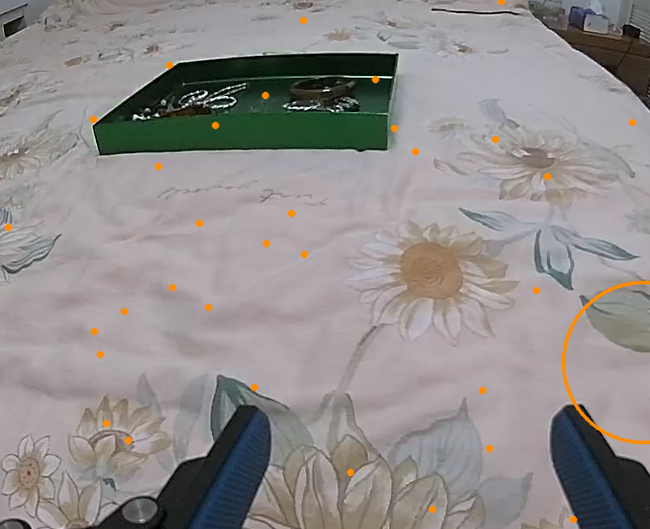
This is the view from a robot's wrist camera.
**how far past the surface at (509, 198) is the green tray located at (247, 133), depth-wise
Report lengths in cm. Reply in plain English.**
I'd say 9.0 cm.

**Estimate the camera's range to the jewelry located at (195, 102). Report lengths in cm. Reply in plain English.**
It's roughly 54.4 cm from the lens.

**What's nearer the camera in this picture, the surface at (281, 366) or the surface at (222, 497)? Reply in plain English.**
The surface at (222, 497), I think.

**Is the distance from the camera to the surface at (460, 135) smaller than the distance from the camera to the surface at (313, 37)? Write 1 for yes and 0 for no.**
1

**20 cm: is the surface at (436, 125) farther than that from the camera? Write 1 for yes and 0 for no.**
1

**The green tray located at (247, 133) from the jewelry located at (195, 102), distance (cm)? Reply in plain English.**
Looks like 16.2 cm.

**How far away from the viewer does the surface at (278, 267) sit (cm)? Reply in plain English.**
29.7 cm, roughly.

